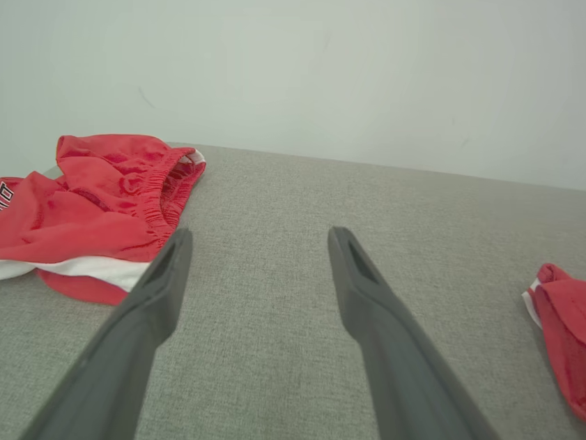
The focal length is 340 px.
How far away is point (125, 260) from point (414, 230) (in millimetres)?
243

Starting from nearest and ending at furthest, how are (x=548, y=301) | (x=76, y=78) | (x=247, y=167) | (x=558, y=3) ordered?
(x=548, y=301) → (x=247, y=167) → (x=558, y=3) → (x=76, y=78)

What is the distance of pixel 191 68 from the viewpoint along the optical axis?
1.898ft

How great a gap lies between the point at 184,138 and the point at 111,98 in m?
0.155

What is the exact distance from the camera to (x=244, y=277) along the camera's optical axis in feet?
0.810

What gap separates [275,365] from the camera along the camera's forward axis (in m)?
0.198

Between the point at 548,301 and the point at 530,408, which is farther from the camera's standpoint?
the point at 548,301

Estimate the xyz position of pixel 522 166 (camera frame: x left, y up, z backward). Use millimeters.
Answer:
(-402, 94, -637)

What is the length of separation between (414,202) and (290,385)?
0.242 m

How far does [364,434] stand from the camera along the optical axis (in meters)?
0.175

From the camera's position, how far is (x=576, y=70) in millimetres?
558

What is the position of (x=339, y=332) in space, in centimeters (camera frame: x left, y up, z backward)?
(-2.9, -7.2, -21.9)

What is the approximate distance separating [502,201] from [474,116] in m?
0.264

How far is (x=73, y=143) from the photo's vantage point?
0.300 m

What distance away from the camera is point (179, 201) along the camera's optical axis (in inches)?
12.34

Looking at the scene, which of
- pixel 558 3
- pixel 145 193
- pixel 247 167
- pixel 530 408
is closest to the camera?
pixel 530 408

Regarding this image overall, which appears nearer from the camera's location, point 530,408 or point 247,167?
point 530,408

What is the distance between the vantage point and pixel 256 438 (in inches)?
6.63

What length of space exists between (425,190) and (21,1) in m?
0.720

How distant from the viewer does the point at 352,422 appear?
17.9 cm

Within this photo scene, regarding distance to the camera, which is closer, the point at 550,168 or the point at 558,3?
the point at 558,3

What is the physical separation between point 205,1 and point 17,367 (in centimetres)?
55.9

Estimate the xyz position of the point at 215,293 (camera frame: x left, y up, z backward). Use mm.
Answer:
(54, -51, -234)
